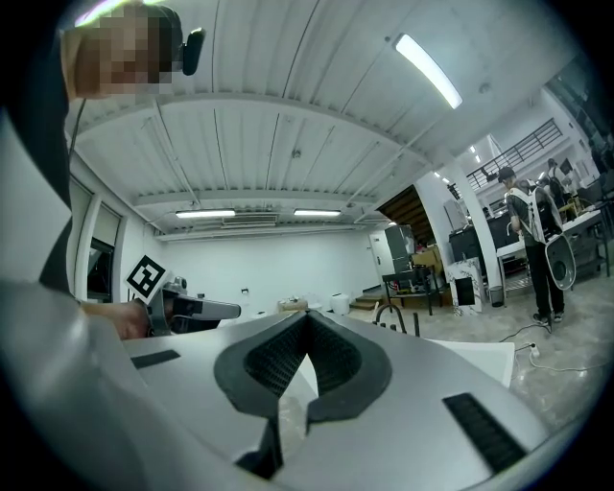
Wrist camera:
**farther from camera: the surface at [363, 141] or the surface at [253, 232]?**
surface at [253, 232]

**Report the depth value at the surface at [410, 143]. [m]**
1.66

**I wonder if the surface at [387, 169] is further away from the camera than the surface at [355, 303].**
no

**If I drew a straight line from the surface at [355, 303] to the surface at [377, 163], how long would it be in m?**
3.72

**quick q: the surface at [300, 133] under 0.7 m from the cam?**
no

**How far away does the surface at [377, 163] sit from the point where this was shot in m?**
2.42

